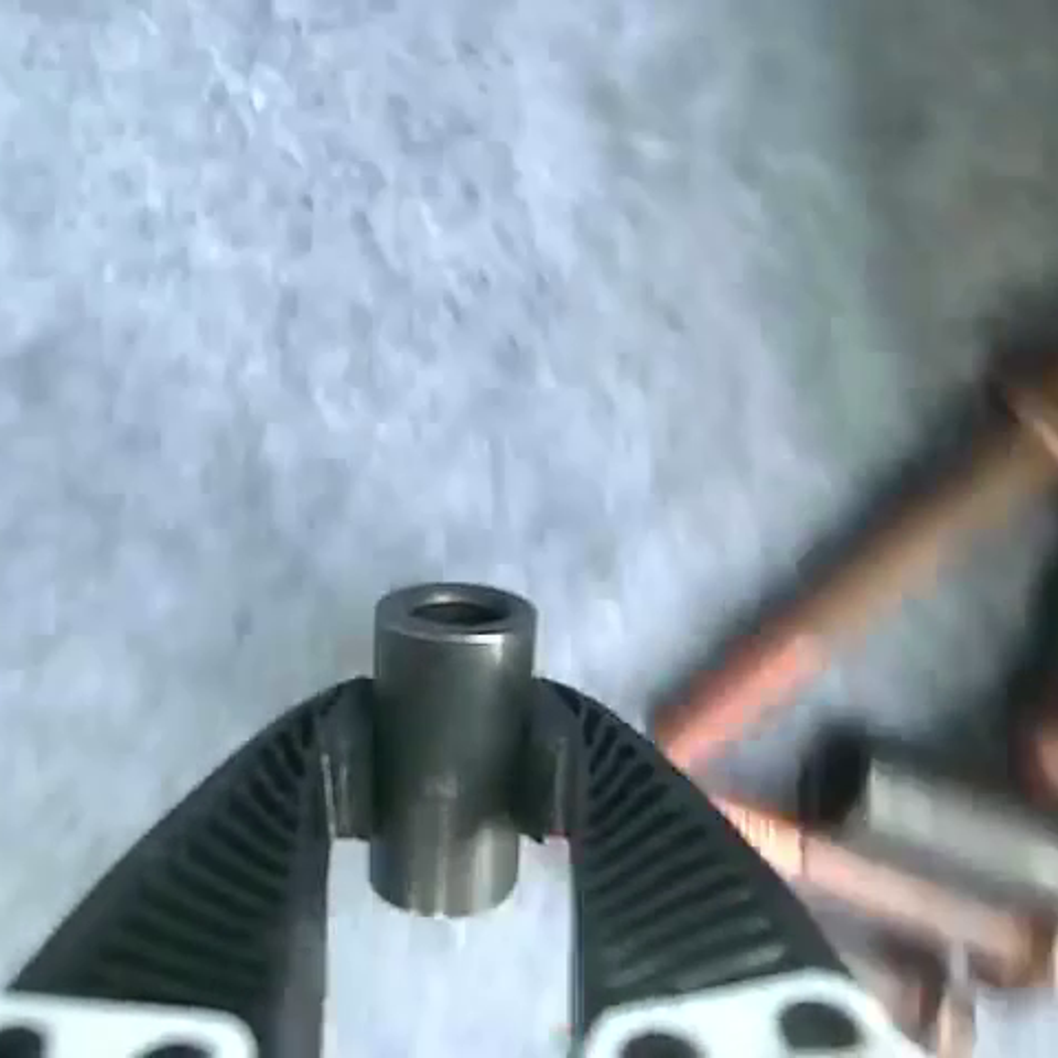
the dark metal sleeve @ [452, 660] actual length ... 0.038 m.
the dark metal sleeve @ [452, 660] width (real) ... 0.016 m.
